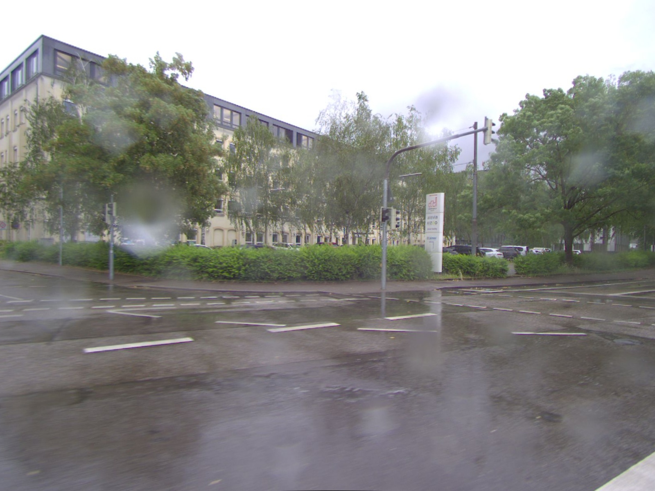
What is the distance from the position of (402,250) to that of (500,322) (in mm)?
10999

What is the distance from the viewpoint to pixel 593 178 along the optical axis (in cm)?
2691

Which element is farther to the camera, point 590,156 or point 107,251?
point 590,156

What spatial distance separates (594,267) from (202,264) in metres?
29.0

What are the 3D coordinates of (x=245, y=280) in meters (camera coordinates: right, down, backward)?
(-3.23, 1.31, -15.91)

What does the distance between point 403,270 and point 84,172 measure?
52.1 ft

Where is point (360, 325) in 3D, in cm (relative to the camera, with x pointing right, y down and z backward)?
(146, 339, -1770)

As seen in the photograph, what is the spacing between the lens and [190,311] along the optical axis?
1646cm

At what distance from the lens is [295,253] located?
16.4 m

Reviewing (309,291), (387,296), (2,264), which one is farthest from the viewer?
(2,264)

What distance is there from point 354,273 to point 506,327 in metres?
10.1

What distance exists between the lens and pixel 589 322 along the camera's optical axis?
8.54 meters

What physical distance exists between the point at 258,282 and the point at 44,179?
1179cm

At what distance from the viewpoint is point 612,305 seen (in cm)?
1089

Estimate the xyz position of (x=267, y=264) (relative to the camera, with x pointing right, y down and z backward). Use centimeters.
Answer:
(-241, 74, -1610)

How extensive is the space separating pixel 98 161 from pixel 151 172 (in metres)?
2.89

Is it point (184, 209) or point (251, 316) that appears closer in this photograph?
point (251, 316)

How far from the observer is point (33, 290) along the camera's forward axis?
1234 cm

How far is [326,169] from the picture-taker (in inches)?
973

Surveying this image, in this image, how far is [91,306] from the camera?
376 inches

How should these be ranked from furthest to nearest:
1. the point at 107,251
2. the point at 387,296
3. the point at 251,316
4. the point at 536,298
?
the point at 107,251 > the point at 387,296 > the point at 251,316 > the point at 536,298

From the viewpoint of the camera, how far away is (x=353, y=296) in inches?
688

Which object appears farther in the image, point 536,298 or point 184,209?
point 184,209
